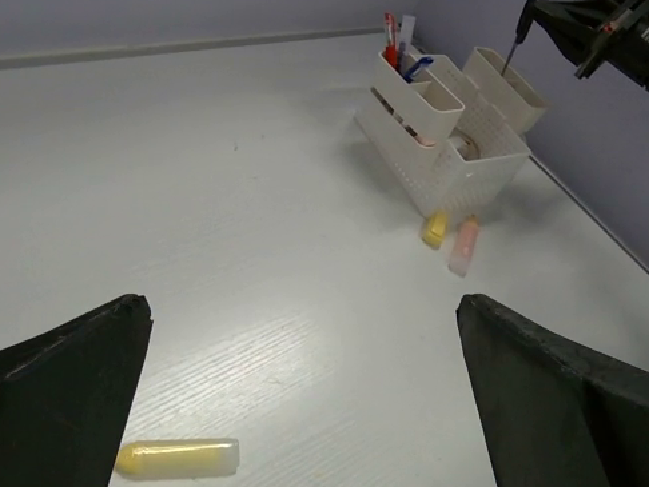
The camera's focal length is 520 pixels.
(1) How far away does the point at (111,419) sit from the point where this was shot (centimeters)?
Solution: It's roughly 12.4 centimeters from the lens.
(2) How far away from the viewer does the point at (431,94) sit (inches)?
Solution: About 23.7 inches from the camera.
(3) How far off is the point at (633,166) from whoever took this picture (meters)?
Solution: It's 0.768 meters away.
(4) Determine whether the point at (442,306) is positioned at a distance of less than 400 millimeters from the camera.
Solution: No.
